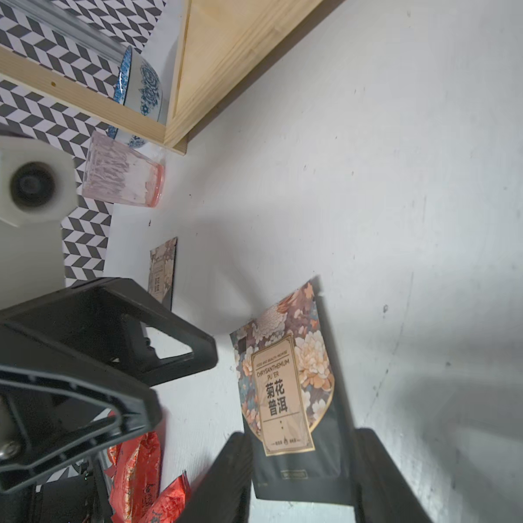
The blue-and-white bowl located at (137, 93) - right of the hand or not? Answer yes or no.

no

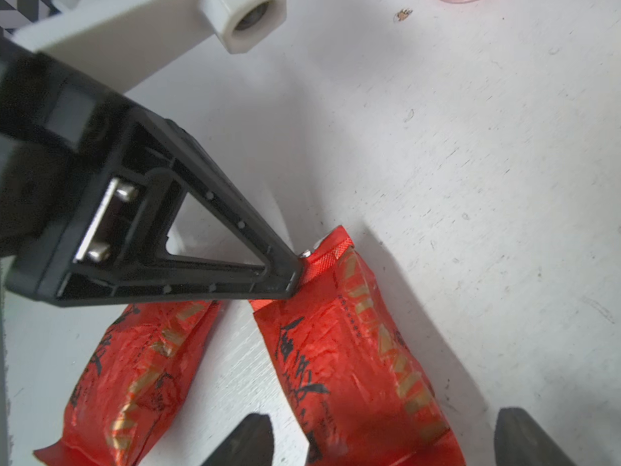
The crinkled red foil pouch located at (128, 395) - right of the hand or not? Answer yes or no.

no

